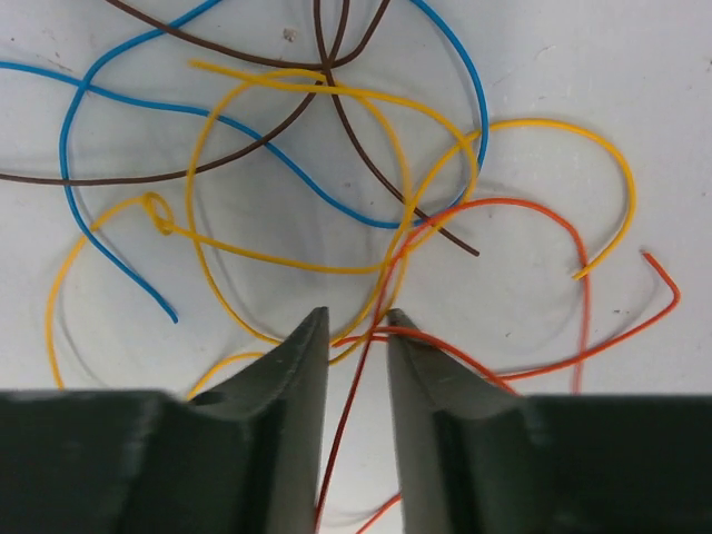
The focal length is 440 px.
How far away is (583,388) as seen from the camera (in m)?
0.173

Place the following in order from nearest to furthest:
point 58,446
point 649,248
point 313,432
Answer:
1. point 58,446
2. point 313,432
3. point 649,248

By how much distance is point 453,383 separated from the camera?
85 millimetres

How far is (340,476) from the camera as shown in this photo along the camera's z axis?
0.197 metres

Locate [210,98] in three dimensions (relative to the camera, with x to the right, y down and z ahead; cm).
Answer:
(-4.7, -5.3, 13.4)

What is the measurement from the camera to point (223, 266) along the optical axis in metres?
0.157

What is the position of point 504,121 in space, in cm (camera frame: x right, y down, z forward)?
(4.4, -4.6, 13.3)

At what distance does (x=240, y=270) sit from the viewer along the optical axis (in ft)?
0.515

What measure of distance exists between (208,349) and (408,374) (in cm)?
10.7

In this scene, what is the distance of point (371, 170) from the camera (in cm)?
14.1

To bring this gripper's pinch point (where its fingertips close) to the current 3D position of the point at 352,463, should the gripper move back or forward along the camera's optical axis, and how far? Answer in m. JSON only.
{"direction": "forward", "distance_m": 0.044}

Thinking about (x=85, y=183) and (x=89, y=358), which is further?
(x=89, y=358)

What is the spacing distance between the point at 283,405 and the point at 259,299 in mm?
95

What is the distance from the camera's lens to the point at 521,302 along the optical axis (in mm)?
159

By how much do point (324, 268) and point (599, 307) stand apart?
0.101 metres

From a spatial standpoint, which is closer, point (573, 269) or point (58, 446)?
point (58, 446)

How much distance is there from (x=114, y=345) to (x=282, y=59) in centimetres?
12.7

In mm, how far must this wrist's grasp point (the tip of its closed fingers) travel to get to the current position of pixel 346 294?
13

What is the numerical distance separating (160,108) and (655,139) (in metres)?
0.155

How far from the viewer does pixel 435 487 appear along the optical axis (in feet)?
0.200

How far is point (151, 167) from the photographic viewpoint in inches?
5.63

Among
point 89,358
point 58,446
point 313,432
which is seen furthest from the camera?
point 89,358

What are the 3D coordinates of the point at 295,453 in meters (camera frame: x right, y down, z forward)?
(-0.012, 0.032, 0.076)

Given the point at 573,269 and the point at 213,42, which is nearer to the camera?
the point at 213,42

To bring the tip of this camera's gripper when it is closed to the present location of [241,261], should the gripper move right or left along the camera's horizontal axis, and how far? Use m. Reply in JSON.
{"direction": "left", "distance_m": 0.041}

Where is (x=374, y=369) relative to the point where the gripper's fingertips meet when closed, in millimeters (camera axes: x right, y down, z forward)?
(6, 23, 23)

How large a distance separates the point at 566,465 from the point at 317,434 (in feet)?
0.290
